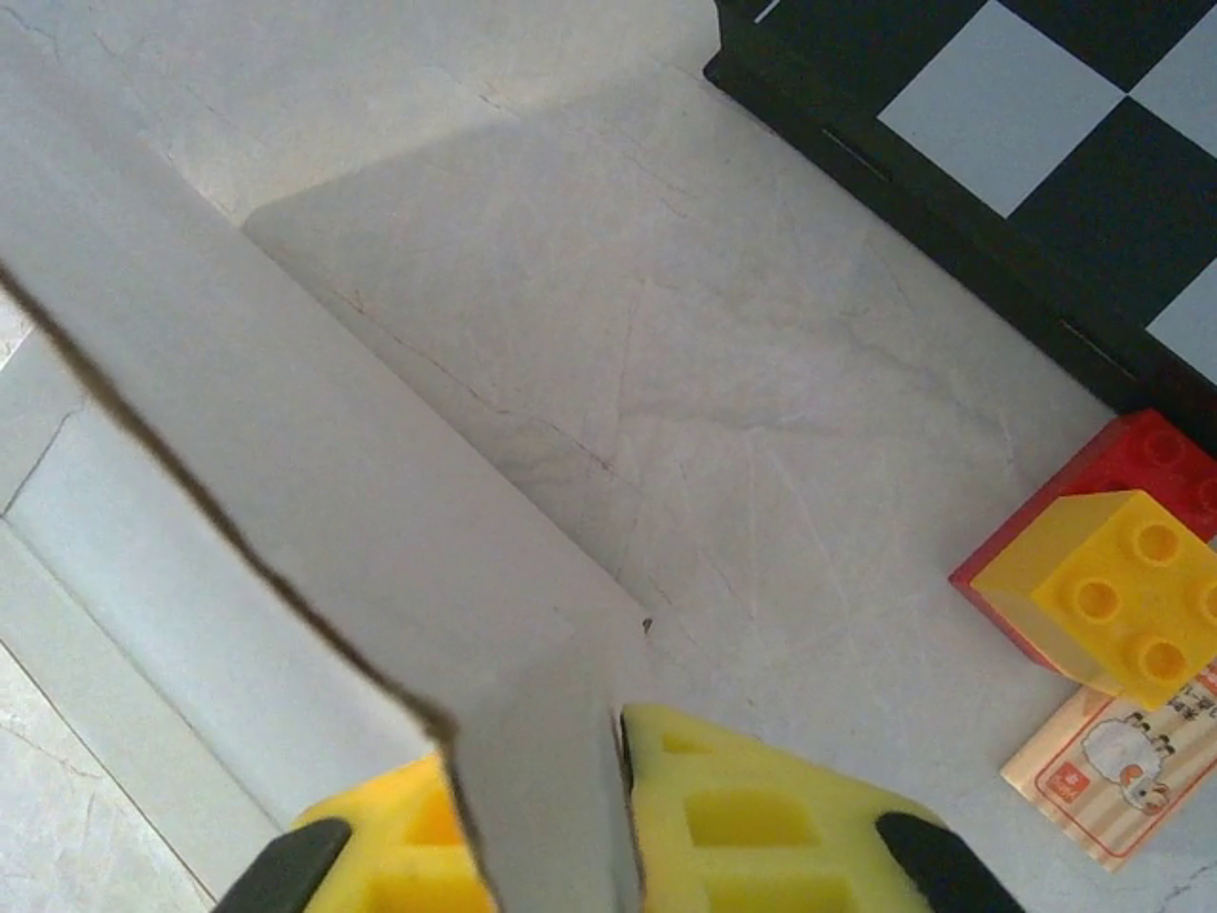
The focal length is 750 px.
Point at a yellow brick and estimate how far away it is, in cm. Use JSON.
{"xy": [1113, 590], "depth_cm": 14.6}
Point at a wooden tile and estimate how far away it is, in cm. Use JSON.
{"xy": [1113, 771], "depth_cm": 18.3}
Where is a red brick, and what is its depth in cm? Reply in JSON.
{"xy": [1126, 463], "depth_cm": 18.4}
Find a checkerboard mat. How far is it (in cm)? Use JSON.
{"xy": [989, 134], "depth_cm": 17.8}
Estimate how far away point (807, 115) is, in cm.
20.5
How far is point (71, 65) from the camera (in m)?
0.272
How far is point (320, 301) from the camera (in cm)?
24.7
